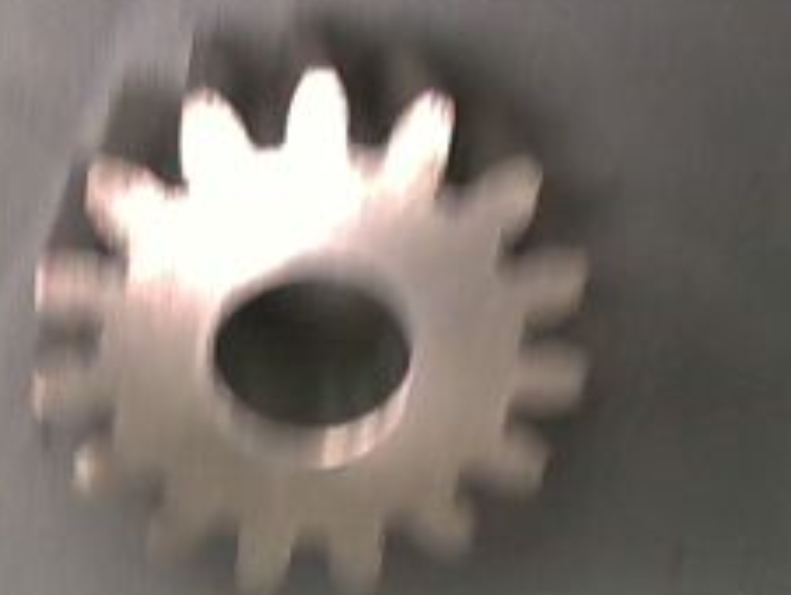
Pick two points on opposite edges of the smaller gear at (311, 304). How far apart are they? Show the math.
Real size ≈ 3.8 cm
Opposite edges: (311, 71), (311, 544)
Size in the image = 544 − 71 = 473 px
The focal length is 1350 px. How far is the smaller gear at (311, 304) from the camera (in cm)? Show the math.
Distance from the camera = focal length × real size / size in the image = 1350 × 3.8 / 473 = 10.8 cm
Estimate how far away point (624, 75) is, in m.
0.122
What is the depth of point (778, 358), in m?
0.133
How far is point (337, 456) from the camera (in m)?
0.107
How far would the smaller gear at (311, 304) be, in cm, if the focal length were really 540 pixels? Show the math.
Distance from the camera = focal length × real size / size in the image = 540 × 3.8 / 473 = 4.3 cm
